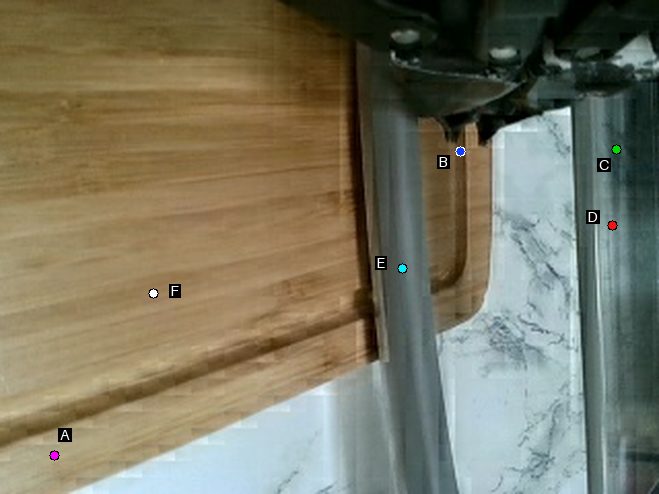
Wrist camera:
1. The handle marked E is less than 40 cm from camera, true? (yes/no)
Yes.
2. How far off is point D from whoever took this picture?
31.0 cm.
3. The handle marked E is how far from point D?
17.4 cm.
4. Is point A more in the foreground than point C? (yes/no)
Yes.
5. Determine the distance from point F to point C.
24.8 cm.
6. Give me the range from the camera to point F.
15.0 cm.
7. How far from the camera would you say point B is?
22.4 cm.
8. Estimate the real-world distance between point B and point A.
15.6 cm.
